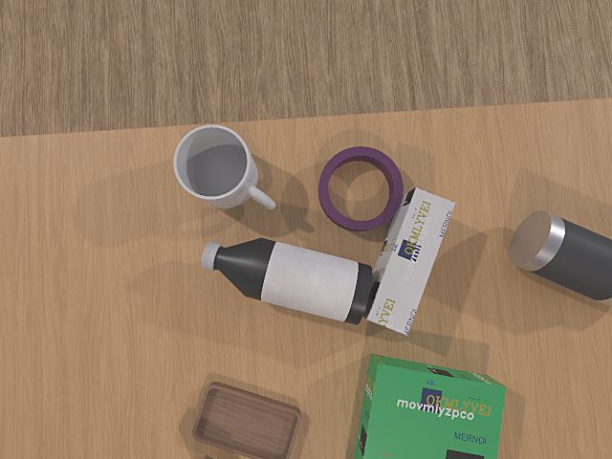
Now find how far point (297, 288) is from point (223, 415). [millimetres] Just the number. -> 183
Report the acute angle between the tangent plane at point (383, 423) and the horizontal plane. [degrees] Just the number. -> 0
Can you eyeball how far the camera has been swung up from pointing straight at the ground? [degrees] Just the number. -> 5
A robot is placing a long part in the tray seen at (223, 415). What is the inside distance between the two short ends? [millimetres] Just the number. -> 105
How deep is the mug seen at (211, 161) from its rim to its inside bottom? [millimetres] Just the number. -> 64
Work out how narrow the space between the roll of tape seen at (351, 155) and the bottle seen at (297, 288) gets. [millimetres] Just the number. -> 36
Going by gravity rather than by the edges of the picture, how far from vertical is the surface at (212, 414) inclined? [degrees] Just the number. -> 90
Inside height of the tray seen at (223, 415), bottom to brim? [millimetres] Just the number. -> 8
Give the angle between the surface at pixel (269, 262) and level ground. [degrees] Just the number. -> 18
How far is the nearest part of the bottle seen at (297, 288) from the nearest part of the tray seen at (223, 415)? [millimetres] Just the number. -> 109
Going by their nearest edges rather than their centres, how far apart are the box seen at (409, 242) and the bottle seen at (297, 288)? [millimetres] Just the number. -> 5
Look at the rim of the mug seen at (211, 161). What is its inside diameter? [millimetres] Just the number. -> 73
